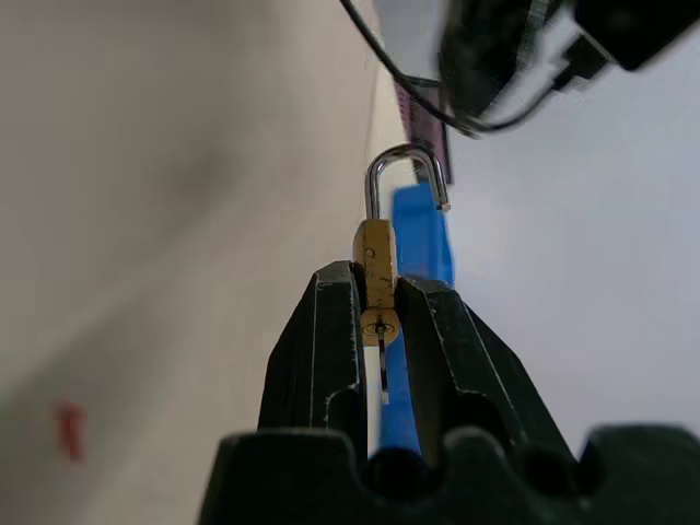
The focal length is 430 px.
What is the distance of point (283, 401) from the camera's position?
0.201ft

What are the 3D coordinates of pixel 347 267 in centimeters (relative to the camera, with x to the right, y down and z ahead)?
(0.1, 0.1, 9.8)

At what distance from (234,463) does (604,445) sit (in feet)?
0.146

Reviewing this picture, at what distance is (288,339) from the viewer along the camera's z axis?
0.229 feet

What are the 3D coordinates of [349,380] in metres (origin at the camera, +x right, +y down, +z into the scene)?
(0.001, 0.017, 0.062)

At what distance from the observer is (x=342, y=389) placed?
6.1cm

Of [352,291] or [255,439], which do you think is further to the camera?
[352,291]

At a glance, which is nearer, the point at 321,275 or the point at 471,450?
the point at 471,450

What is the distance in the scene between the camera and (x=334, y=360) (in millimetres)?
64

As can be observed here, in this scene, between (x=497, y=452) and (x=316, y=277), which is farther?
(x=316, y=277)

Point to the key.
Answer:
(383,368)

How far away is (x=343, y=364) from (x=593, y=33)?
17.6 cm

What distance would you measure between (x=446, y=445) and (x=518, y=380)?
0.018 m

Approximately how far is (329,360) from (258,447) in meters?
0.016

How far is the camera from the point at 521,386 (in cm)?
6.3

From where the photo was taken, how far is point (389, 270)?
9.9 centimetres

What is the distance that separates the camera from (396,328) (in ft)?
0.322

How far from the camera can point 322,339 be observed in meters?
0.068
